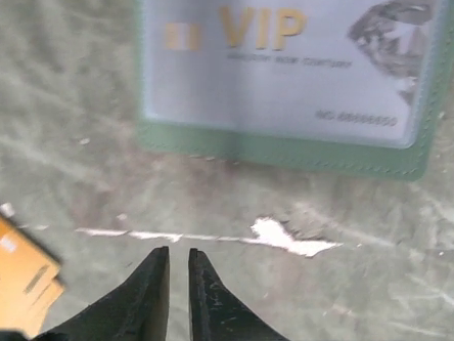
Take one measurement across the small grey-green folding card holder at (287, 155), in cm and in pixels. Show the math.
True span ≈ 10.4 cm
Opposite edges: (141, 69), (451, 69)
Apparent span = 451 − 141 = 310 px
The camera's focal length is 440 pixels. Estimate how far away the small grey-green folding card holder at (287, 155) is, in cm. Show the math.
Distance from the camera = focal length × true span ÷ apparent span = 440 × 10.4 ÷ 310 = 14.8 cm
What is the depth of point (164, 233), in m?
0.20
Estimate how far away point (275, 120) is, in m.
0.16
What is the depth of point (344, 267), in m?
0.18
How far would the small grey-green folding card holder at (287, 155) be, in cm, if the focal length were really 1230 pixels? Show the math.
Distance from the camera = focal length × true span ÷ apparent span = 1230 × 10.4 ÷ 310 = 41.3 cm
